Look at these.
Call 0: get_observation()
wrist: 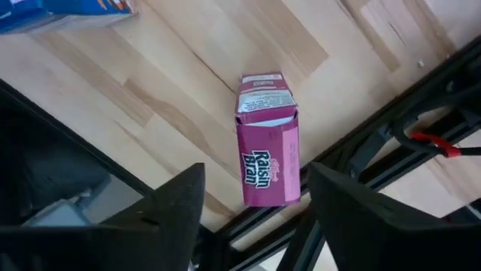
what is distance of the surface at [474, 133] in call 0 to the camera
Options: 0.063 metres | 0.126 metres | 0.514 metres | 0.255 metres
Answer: 0.255 metres
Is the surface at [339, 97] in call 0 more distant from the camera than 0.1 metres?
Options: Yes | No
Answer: Yes
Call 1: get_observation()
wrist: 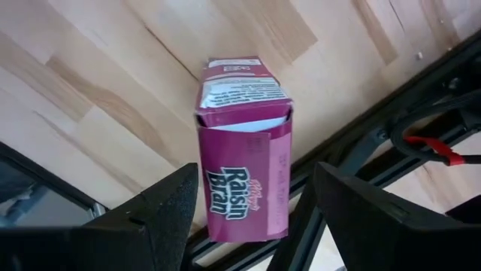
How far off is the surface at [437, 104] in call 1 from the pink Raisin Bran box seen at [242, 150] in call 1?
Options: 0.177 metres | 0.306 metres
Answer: 0.177 metres
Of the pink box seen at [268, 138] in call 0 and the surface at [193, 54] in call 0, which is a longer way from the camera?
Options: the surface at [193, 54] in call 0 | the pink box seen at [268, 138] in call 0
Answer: the surface at [193, 54] in call 0
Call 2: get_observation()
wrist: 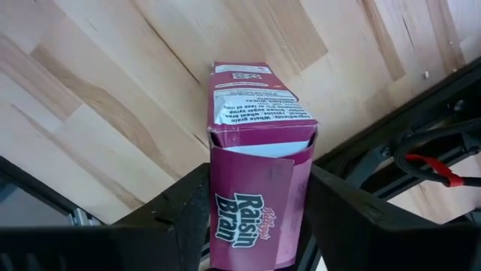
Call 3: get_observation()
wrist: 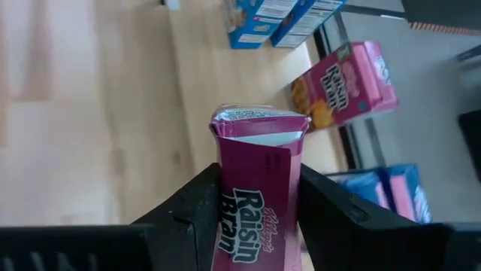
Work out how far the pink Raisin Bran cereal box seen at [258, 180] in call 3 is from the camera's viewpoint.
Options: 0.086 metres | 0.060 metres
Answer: 0.086 metres
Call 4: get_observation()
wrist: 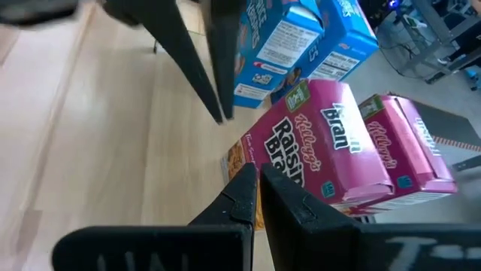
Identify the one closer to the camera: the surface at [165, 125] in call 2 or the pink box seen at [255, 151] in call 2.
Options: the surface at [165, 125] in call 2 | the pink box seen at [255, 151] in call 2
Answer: the pink box seen at [255, 151] in call 2
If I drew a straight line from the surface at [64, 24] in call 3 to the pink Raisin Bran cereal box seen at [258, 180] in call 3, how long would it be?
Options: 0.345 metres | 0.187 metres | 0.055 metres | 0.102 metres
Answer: 0.345 metres
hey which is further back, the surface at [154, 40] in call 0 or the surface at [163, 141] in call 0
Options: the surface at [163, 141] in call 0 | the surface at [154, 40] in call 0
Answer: the surface at [163, 141] in call 0
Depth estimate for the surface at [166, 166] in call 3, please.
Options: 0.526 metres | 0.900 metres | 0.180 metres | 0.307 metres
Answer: 0.307 metres
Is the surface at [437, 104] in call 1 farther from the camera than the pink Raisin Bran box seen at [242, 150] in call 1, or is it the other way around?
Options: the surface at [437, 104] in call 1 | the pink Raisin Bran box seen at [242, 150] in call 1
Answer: the surface at [437, 104] in call 1
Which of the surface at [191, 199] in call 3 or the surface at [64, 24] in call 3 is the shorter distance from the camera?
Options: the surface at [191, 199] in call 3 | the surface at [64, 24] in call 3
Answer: the surface at [191, 199] in call 3
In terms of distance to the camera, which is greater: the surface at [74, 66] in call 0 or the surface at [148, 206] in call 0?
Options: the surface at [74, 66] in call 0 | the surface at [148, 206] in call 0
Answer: the surface at [74, 66] in call 0
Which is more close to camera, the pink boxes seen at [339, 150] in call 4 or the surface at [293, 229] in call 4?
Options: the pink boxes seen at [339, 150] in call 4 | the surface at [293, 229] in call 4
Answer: the surface at [293, 229] in call 4
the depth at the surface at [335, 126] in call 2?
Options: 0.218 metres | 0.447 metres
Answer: 0.218 metres
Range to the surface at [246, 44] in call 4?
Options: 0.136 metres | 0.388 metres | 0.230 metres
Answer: 0.230 metres
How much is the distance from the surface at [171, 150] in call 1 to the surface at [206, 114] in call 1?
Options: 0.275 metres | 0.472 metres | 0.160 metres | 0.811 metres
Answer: 0.160 metres
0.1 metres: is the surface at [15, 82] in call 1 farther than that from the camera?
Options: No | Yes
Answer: Yes
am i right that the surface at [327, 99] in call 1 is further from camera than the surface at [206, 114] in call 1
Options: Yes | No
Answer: Yes
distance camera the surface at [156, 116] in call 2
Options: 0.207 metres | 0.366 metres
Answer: 0.207 metres
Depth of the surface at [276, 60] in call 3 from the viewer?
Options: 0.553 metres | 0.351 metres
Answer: 0.351 metres
